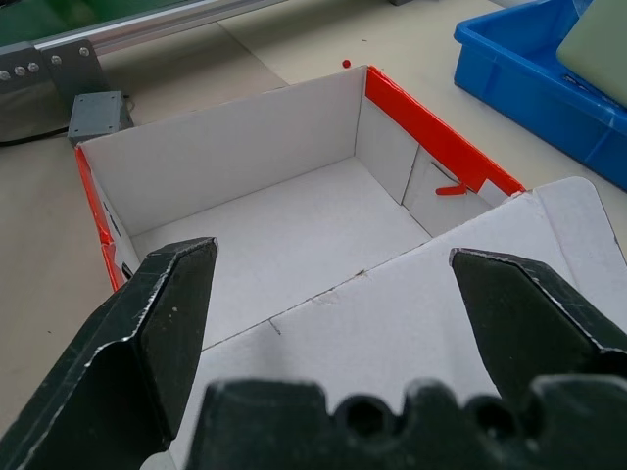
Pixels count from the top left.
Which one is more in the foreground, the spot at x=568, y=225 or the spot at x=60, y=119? the spot at x=568, y=225
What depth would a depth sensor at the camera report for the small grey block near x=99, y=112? about 31.0 centimetres
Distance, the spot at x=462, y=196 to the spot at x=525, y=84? about 18.9 centimetres
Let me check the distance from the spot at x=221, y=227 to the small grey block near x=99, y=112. about 14.4 centimetres
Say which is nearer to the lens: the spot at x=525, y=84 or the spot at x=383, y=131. the spot at x=383, y=131
